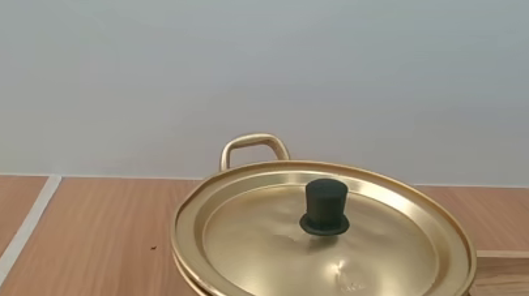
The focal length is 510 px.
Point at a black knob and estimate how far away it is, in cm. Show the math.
Pixel: (324, 205)
Edges: (324, 177), (324, 236)
Apparent span = 236 − 177 = 59 px
Physical span ≈ 3.3 cm
Depth = focal length × physical span / apparent span = 510 × 3.3 / 59 = 28.5 cm
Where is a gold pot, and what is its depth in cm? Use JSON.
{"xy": [332, 292], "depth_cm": 24.7}
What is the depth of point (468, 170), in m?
0.504
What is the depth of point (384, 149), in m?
0.487
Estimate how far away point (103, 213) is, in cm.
43.4
